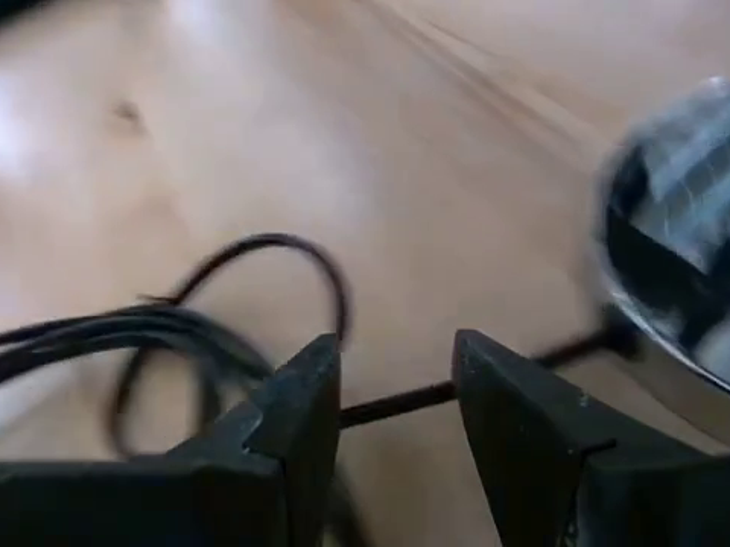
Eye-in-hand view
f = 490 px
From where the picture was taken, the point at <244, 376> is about 14.3 cm away.
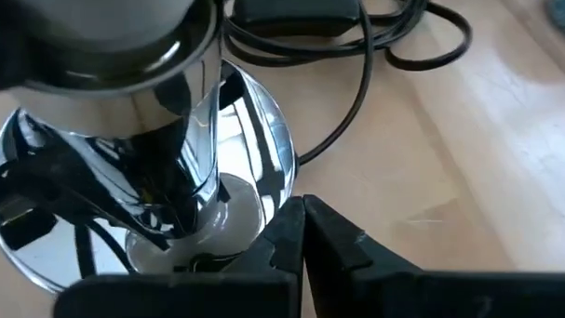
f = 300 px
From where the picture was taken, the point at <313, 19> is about 16.9 cm away.
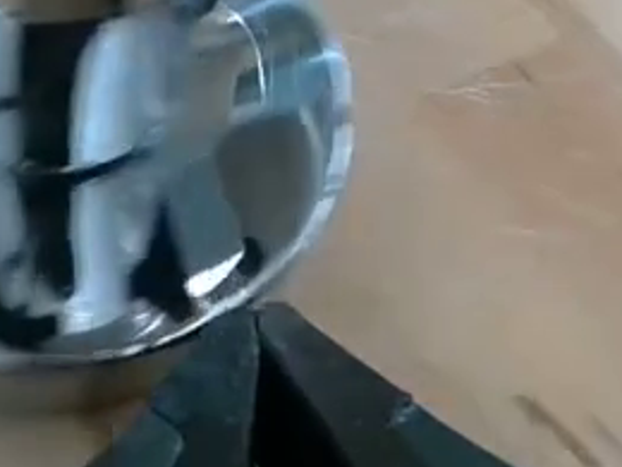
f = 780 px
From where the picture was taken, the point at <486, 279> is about 13.0 cm away.
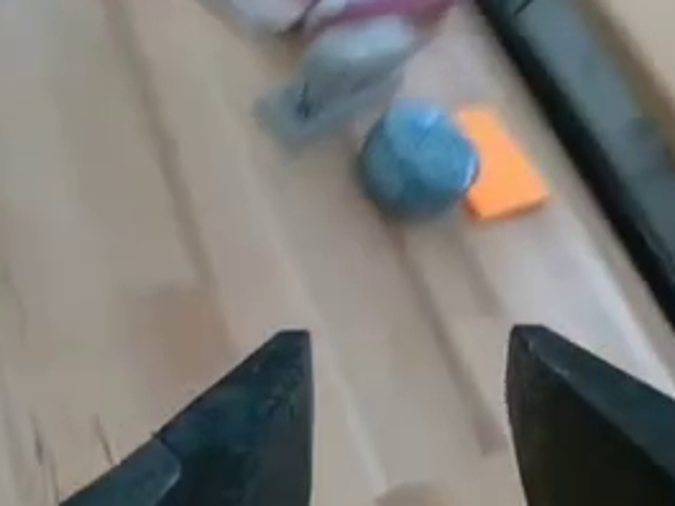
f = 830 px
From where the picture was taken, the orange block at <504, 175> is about 51.8 cm away.
